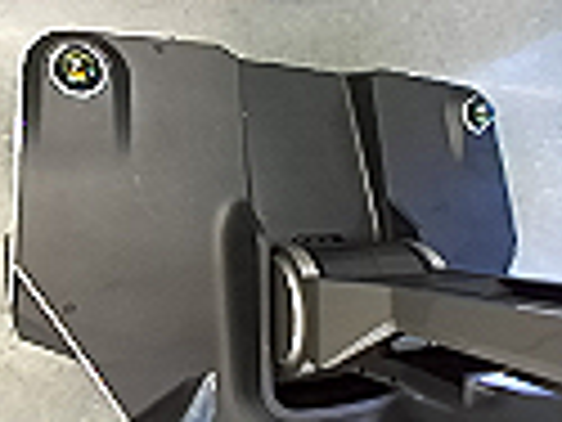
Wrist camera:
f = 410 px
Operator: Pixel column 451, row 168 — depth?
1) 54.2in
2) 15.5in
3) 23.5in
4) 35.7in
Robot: 3) 23.5in
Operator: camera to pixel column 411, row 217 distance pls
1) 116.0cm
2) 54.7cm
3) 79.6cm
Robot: 2) 54.7cm
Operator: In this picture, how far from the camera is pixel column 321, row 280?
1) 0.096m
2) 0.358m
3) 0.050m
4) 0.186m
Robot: 2) 0.358m
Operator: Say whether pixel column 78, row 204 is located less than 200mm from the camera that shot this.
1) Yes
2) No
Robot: 2) No
